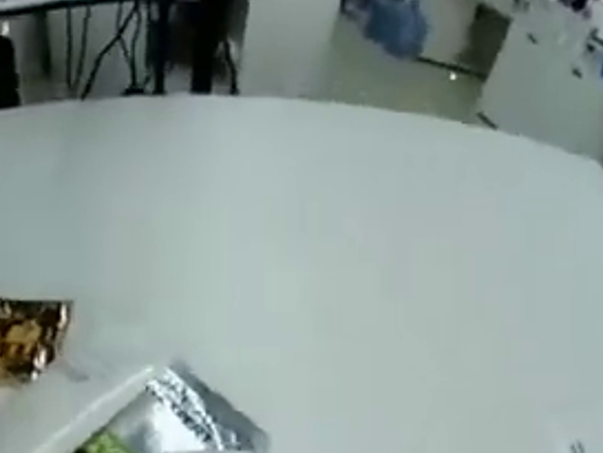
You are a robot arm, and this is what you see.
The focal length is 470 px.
Prompt: Estimate how far from the lens the point at 517,7 is.
Response: approximately 2.742 m

Prompt: How far into the scene is the point at 579,359, counting from the camera?
Response: approximately 0.380 m

Prompt: Under 0.2 m from the camera, the point at 460,246?
Response: no

Prompt: Report the depth value at the point at 85,381.
Response: approximately 0.219 m

Prompt: Depth check: which is nearer the camera, the point at 43,261 or the point at 87,398?
Response: the point at 87,398

